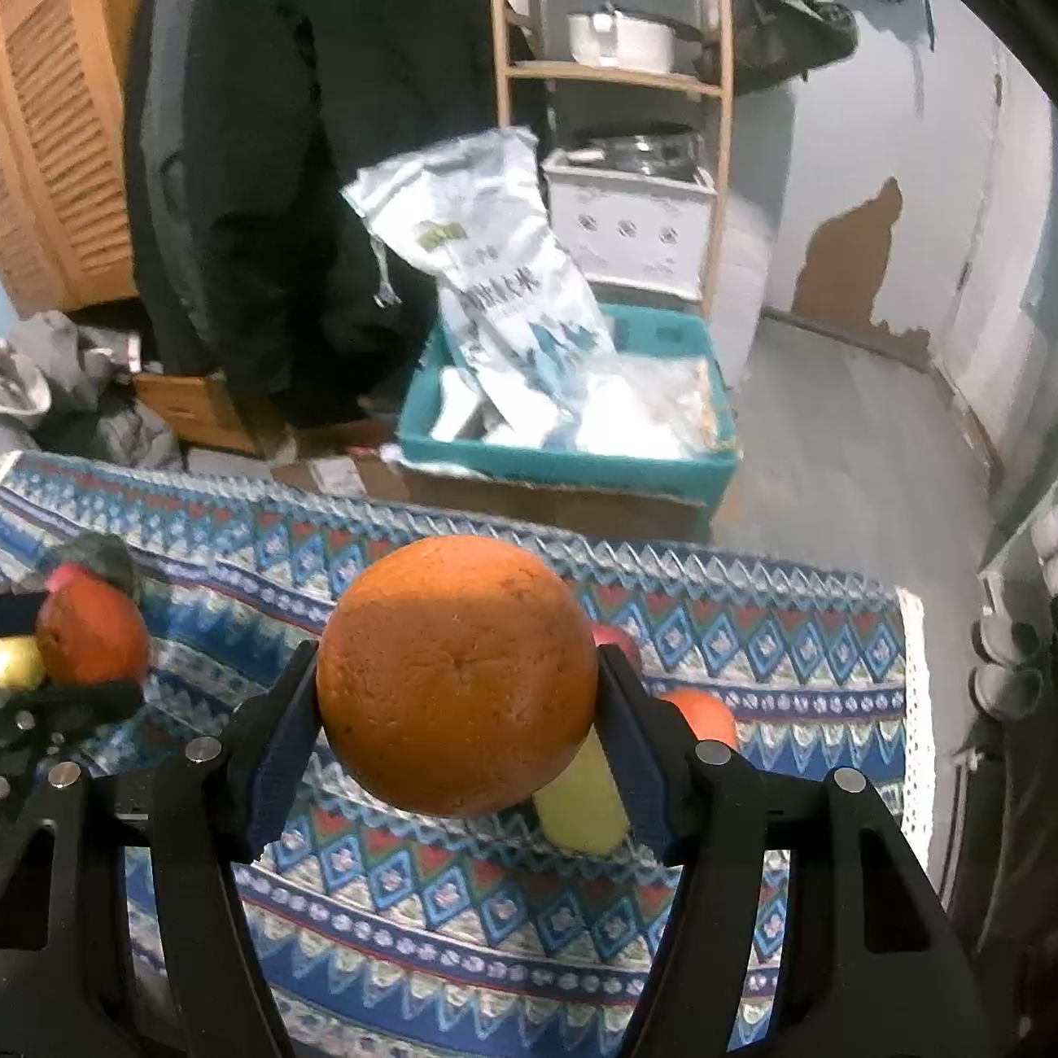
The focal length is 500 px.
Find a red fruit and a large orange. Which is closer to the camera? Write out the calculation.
Red fruit: pixel (706, 714), depth ~ 25.3 cm
Large orange: pixel (458, 655), depth ~ 8.6 cm
Comparison: 8.6 < 25.3
Closer: large orange
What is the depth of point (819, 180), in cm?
83.3
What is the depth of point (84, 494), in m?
0.484
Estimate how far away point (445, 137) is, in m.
0.469
